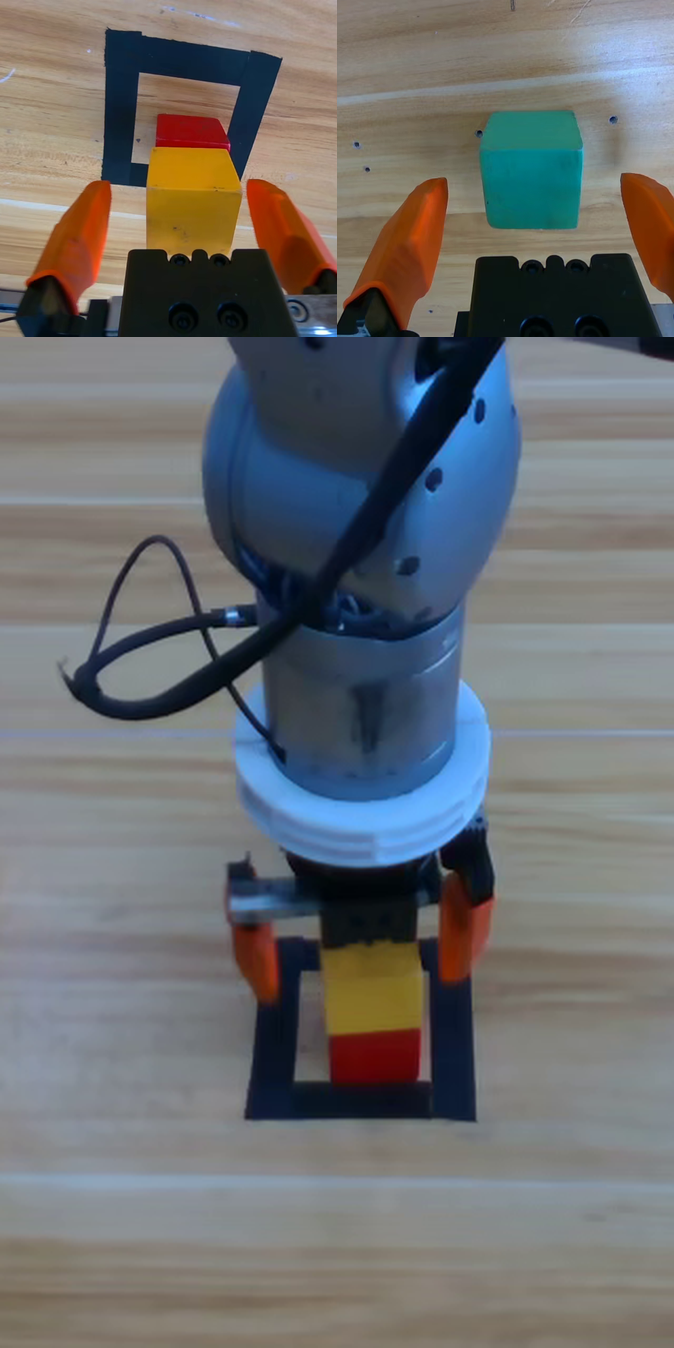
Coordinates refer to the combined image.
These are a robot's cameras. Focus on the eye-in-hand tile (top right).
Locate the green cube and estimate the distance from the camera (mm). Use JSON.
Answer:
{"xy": [532, 168], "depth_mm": 115}

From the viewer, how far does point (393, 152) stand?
16.7cm

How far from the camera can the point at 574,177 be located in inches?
4.52

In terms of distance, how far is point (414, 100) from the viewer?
0.150 meters

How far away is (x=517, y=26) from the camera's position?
0.418ft

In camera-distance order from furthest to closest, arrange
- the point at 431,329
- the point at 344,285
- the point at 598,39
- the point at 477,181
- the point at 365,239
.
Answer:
1. the point at 431,329
2. the point at 344,285
3. the point at 365,239
4. the point at 477,181
5. the point at 598,39

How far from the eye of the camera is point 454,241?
0.654ft

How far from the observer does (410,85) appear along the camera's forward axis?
0.146 meters

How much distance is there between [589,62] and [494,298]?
0.108 m

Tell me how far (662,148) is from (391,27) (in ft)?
0.466

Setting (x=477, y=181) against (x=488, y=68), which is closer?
(x=488, y=68)

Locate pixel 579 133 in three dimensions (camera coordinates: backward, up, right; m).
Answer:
(-0.121, 0.014, 0.030)

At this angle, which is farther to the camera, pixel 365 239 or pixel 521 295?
pixel 365 239

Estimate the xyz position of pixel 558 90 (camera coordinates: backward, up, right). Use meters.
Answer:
(-0.140, 0.037, 0.025)

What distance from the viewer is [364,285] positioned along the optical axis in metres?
0.081

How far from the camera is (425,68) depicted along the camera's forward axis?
14.1cm

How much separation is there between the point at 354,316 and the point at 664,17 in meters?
0.149

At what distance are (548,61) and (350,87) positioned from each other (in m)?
0.098
